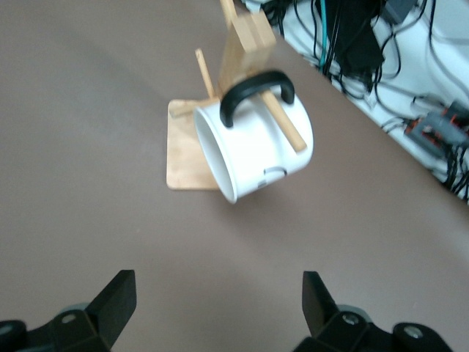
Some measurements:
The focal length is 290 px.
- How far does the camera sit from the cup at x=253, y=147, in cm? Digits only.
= 23.5
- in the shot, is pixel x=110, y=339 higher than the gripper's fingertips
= no
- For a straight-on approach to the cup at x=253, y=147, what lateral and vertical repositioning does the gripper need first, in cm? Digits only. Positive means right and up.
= [2.4, 8.2]
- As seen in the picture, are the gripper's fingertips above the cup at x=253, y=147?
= no
